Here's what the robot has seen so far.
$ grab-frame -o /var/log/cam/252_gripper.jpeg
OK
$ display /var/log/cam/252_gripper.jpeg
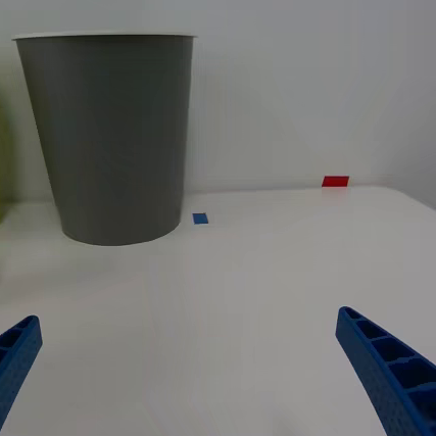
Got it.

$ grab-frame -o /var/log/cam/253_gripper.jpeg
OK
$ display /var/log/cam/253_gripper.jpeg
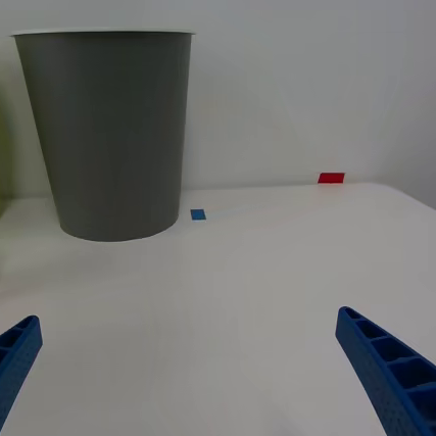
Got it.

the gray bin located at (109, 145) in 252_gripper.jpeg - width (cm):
17.0
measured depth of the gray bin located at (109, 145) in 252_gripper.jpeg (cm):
41.6
